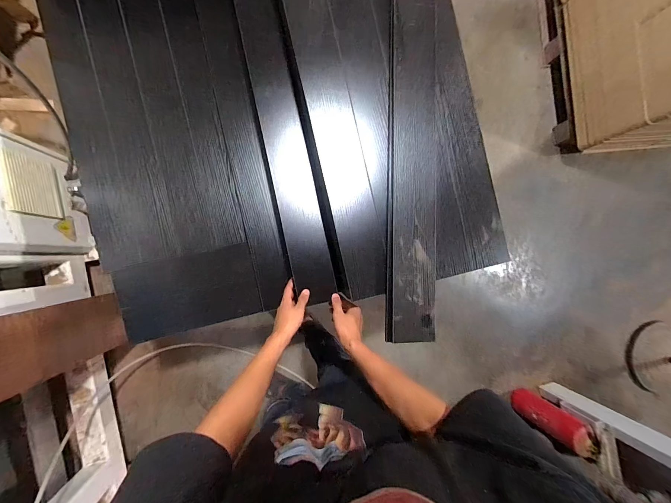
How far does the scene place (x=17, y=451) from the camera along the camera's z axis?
3.491 feet

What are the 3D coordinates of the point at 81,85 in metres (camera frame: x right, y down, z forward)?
(-0.663, -0.433, 0.774)

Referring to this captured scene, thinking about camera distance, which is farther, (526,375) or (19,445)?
(526,375)

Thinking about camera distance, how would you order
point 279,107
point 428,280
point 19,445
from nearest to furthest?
point 428,280 < point 279,107 < point 19,445

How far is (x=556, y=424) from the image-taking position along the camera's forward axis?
1.231 m

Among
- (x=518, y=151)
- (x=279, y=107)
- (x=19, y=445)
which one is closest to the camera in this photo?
(x=279, y=107)

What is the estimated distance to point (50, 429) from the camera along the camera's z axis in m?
1.145

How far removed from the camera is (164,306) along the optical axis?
0.803 metres

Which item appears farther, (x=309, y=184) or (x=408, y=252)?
(x=309, y=184)

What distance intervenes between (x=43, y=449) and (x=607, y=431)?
7.055 feet

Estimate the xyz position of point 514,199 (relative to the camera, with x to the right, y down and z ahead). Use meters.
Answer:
(0.958, -0.277, 1.582)

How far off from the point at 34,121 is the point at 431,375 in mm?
2108

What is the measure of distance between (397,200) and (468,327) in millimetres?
1227

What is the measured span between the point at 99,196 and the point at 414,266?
2.731 ft

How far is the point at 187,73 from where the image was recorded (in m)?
0.805

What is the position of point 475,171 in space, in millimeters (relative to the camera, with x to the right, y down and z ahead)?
(332, -189, 699)

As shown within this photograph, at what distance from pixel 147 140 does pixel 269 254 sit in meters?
0.448

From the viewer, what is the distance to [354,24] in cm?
66.3

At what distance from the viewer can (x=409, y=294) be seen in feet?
2.132

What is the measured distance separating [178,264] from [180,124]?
0.382 meters

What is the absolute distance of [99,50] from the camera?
0.782 m

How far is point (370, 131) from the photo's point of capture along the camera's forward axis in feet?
2.192

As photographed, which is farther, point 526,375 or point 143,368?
point 526,375
